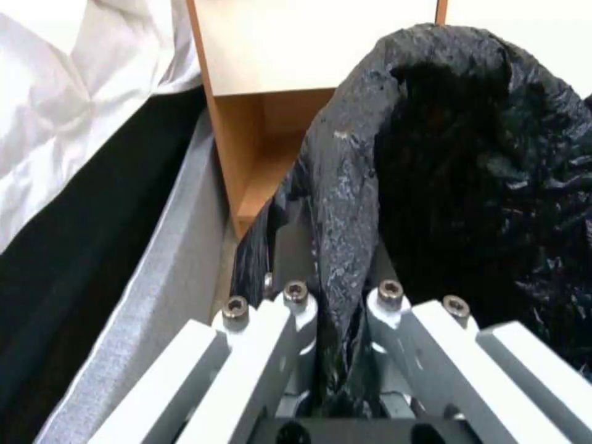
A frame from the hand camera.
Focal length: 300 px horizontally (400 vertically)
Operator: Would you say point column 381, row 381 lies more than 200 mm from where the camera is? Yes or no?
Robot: No.
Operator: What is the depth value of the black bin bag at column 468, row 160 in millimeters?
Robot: About 204 mm.
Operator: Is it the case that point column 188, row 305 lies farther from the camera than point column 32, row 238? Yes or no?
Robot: Yes.
